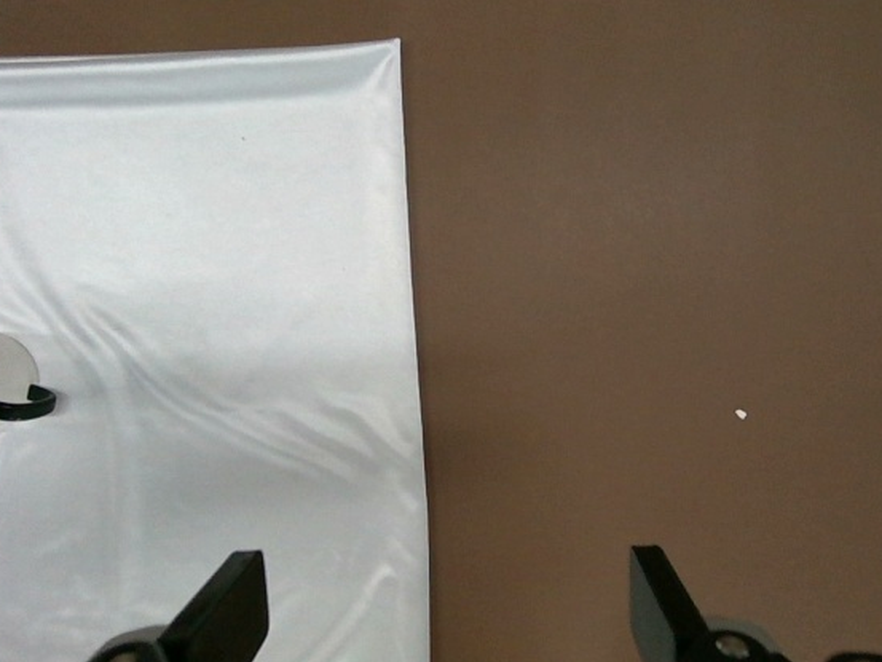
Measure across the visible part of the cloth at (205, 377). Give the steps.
True size: about 36.4 cm
Endpoints: (40, 377), (417, 377)
Apparent size = 417 - 40 = 377 px
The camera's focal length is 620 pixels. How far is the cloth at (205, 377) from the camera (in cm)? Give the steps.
Distance = focal length * true size / apparent size = 620 * 36.4 / 377 = 59.9 cm
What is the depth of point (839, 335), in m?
0.568
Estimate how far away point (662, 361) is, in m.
0.575
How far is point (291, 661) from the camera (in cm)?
61.1
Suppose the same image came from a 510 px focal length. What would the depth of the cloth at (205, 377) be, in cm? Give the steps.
Distance = focal length * true size / apparent size = 510 * 36.4 / 377 = 49.2 cm
